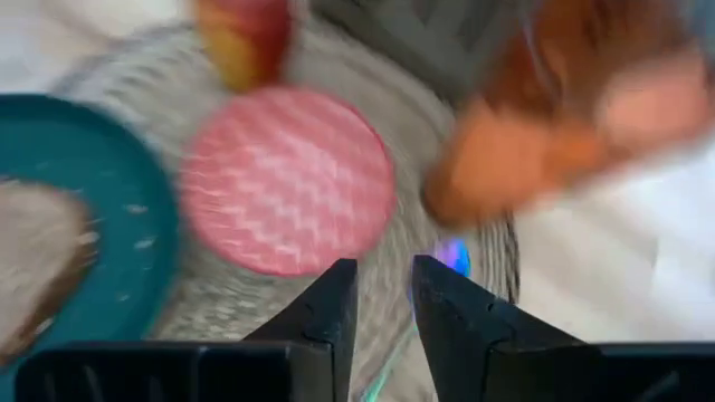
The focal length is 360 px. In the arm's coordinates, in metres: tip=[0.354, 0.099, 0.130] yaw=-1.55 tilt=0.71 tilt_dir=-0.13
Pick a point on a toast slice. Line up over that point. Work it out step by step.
Toast slice: at (48, 238)
Where the gripper would land: (342, 302)
Gap right in the image ≈ -0.178 m
Gap up in the image ≈ 0.033 m
Image right, in the arm's axes = (cos(yaw), sin(yaw)) = (cos(-1.55), sin(-1.55)) = (0.021, -1.000)
Image up, in the arm's axes = (-sin(yaw), cos(yaw)) = (1.000, 0.021)
Move = gap right × image right + gap up × image up = -0.178 × (0.021, -1.000) + 0.033 × (1.000, 0.021) = (0.029, 0.179) m
New position = tip + move = (0.354, 0.099) + (0.029, 0.179) = (0.383, 0.278) m
Distance to move = √(0.029² + 0.179²) = 0.181 m
Lined up already (within 0.02 m)? 0.181 ≥ 0.02, so no
